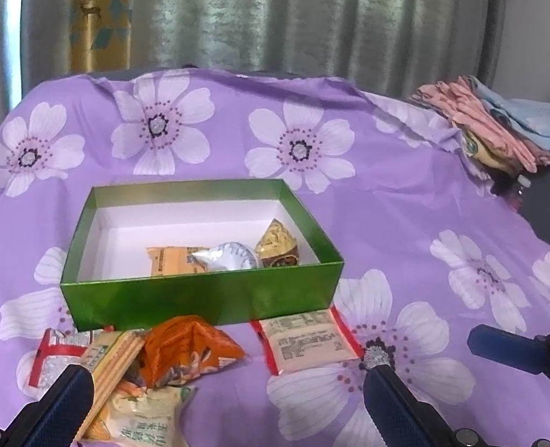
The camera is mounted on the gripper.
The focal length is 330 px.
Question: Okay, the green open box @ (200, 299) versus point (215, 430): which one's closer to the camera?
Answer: point (215, 430)

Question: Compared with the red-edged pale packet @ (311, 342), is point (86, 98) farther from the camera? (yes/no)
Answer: yes

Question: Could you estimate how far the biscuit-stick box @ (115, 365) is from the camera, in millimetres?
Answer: around 206 mm

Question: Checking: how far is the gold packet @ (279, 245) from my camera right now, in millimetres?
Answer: around 368 mm

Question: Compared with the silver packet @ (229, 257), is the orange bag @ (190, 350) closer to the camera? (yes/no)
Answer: yes

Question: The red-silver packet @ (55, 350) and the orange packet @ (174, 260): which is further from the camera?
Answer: the orange packet

